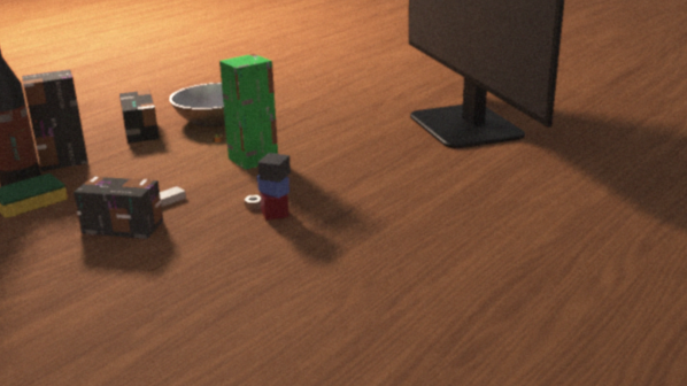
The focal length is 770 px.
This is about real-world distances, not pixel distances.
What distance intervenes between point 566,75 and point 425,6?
0.439 m

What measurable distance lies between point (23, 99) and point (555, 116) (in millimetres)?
1058

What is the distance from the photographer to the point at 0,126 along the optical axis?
1317mm

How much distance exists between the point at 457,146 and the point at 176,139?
1.886 feet

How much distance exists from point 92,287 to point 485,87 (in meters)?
0.826

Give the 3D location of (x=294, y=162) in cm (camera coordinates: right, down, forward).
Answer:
(-9.3, -5.8, 145.6)

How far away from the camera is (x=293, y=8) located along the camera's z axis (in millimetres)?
2784

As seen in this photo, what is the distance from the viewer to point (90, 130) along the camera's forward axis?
5.433 ft

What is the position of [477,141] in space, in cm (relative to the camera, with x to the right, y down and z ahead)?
(25.7, -9.8, 150.3)

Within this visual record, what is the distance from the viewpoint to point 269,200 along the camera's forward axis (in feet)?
4.006

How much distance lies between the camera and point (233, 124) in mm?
1420

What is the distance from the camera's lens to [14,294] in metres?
1.042

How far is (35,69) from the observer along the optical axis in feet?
7.019

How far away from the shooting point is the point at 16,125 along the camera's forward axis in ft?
4.358

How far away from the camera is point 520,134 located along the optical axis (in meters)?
1.529

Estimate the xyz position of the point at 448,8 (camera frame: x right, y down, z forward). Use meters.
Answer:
(0.213, -0.375, 1.593)

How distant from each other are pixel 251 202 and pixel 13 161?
452 mm
